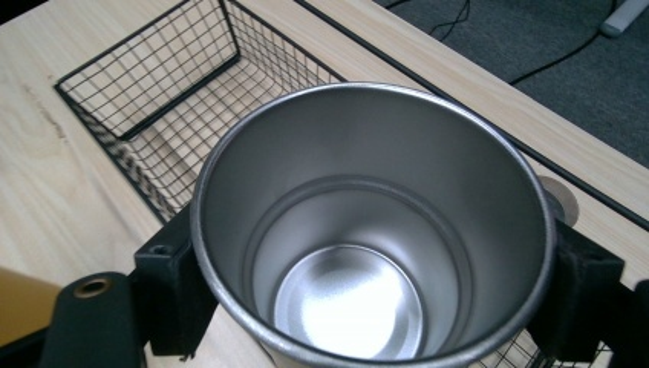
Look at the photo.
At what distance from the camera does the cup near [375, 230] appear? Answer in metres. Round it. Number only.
0.13
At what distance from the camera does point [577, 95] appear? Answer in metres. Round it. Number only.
1.11
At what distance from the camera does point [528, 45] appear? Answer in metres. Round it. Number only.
1.22
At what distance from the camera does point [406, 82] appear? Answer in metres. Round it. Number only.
0.32
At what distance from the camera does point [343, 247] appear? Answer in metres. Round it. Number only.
0.14
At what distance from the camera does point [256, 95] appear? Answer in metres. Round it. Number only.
0.32
